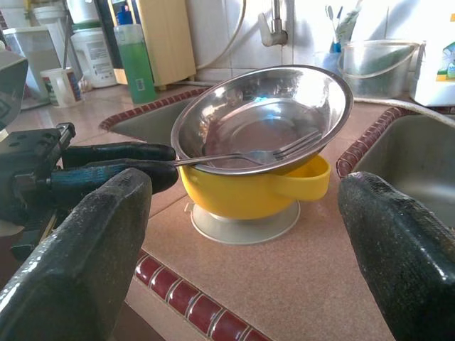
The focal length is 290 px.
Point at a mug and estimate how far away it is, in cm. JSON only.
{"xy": [60, 82], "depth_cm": 71.8}
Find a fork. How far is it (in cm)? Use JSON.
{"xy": [261, 158], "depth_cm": 21.8}
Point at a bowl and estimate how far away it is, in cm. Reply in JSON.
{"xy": [263, 109], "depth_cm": 27.5}
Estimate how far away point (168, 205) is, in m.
0.281
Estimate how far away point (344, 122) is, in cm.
18.7
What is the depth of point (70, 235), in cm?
6.1
